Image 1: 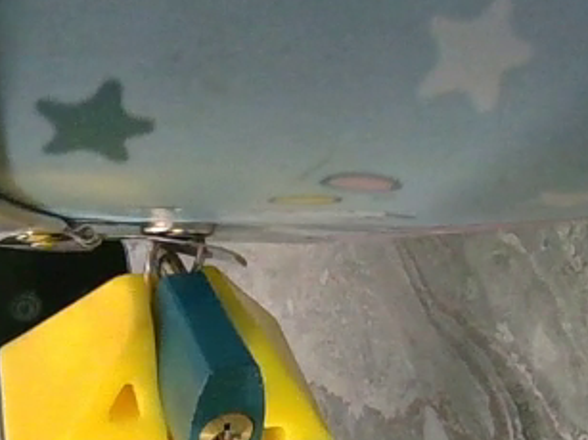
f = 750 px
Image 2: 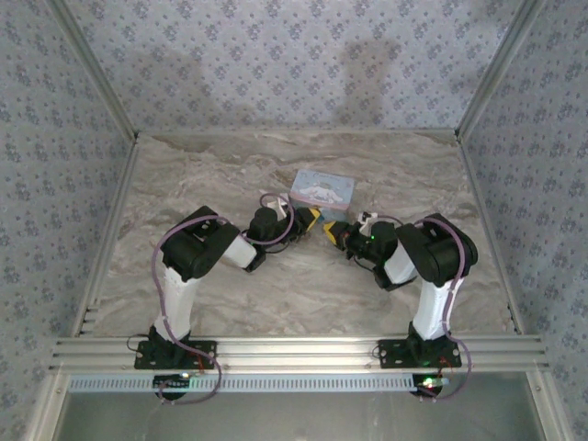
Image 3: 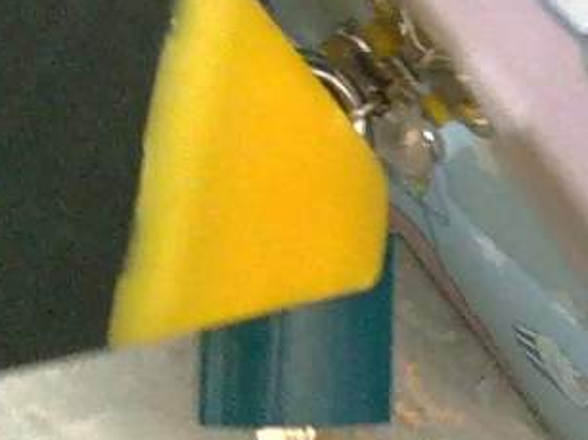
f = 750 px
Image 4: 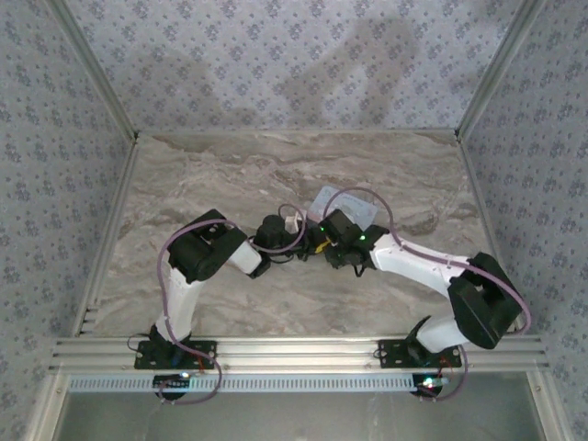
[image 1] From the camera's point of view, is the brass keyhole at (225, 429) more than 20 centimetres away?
no
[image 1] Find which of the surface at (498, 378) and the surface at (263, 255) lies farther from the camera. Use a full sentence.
Comparing the surface at (263, 255) and the surface at (498, 378), the more distant object is the surface at (263, 255).
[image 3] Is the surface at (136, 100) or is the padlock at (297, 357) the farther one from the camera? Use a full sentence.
Between the padlock at (297, 357) and the surface at (136, 100), the one that lies farther from the camera is the padlock at (297, 357).
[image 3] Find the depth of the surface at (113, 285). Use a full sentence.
The surface at (113, 285) lies at roughly 6.2 centimetres from the camera.
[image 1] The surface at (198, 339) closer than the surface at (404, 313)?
yes
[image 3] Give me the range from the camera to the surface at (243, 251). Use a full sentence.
The distance from the camera to the surface at (243, 251) is 6.9 centimetres.
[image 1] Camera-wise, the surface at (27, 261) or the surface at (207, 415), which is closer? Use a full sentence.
Of the surface at (207, 415) and the surface at (27, 261), the one nearer the lens is the surface at (207, 415).
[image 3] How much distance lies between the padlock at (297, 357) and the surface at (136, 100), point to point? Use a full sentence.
In the real scene, the padlock at (297, 357) and the surface at (136, 100) are separated by 3.7 centimetres, point to point.
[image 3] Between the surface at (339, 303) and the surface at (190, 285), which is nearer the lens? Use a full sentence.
From the camera's viewpoint, the closer of the surface at (190, 285) and the surface at (339, 303) is the surface at (190, 285).
